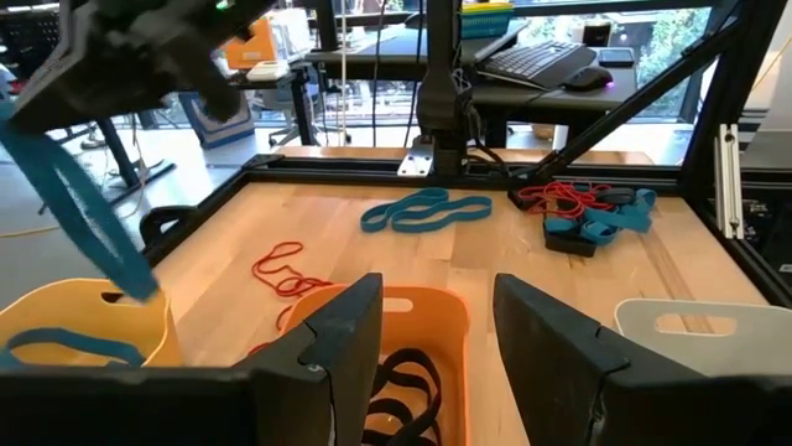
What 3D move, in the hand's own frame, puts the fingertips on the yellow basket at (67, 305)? 32.3 cm to the left, then 14.1 cm down, then 22.7 cm forward
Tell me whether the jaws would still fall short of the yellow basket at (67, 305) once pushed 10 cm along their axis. yes
